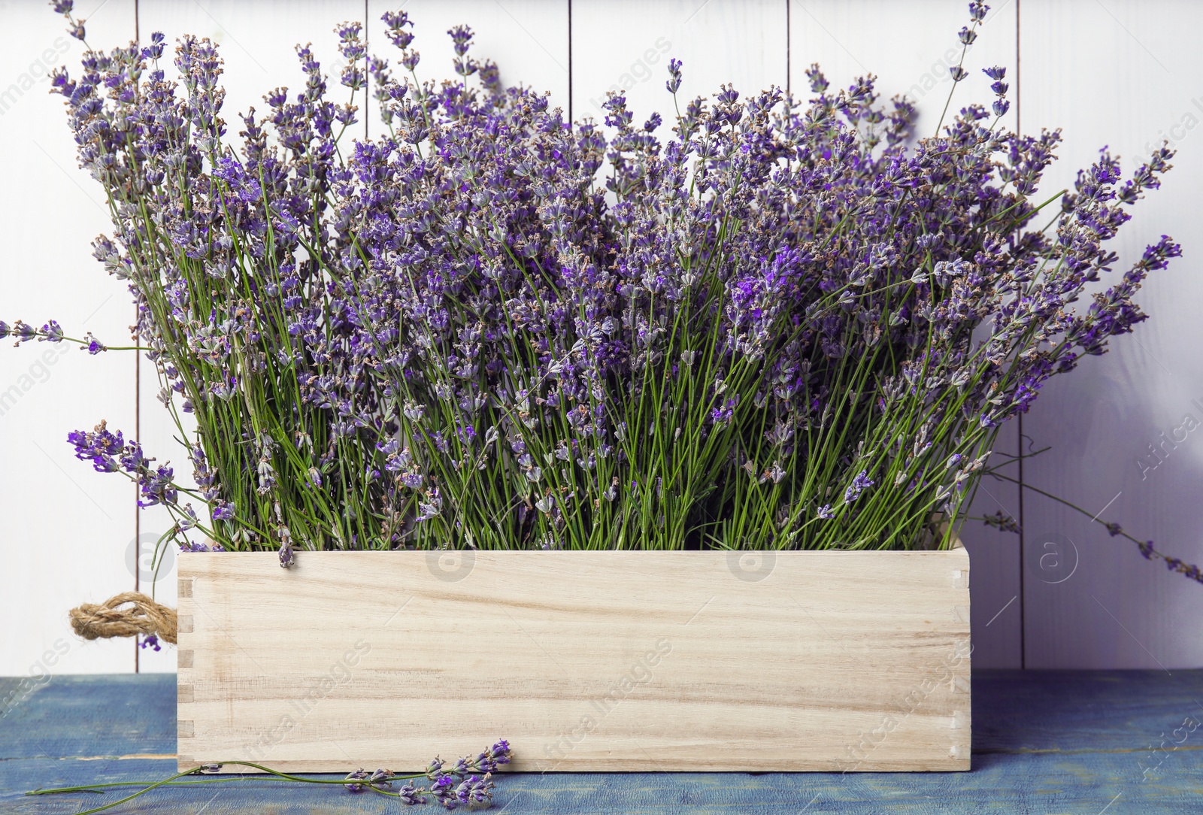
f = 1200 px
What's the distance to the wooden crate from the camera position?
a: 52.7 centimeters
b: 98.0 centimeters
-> a
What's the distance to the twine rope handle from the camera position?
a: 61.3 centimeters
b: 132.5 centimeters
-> a
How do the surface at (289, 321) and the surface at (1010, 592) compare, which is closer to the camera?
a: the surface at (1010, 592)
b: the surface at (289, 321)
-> b
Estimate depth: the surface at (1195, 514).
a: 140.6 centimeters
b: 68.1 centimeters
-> b
